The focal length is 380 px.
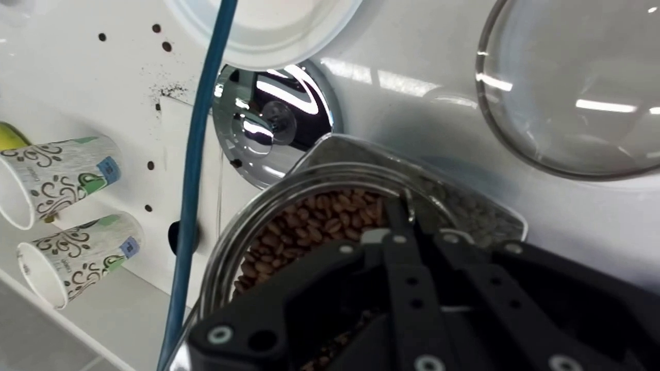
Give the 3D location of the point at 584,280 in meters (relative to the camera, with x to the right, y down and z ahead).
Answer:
(0.069, 0.026, 0.103)

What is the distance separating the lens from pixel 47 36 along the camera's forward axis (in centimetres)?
46.2

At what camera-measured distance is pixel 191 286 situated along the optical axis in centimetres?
50.3

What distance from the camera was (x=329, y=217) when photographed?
0.635 feet

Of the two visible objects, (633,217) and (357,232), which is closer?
(357,232)

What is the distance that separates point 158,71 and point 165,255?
0.799 ft

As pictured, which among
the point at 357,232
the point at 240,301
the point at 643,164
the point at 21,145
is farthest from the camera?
the point at 21,145

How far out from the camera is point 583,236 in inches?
9.90

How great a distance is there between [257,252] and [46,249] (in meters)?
0.36

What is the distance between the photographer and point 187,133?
1.307 ft

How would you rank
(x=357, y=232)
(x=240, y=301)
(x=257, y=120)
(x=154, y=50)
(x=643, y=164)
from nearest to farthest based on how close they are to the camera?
(x=240, y=301), (x=357, y=232), (x=643, y=164), (x=257, y=120), (x=154, y=50)

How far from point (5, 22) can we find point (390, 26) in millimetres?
531

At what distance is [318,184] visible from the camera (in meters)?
0.19

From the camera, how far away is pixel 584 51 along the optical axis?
21.1cm

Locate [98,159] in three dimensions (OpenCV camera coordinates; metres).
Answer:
(-0.278, -0.033, 0.447)

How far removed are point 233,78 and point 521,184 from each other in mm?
244

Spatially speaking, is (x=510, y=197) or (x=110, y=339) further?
(x=110, y=339)

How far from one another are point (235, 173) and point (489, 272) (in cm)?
32.0

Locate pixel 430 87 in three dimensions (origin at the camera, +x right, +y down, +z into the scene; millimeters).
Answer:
(68, -70, 266)

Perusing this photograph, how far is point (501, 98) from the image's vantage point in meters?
0.23

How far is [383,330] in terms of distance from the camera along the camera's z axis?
8.8 centimetres

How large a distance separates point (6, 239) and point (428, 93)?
26.74 inches

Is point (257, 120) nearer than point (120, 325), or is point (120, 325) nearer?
point (257, 120)
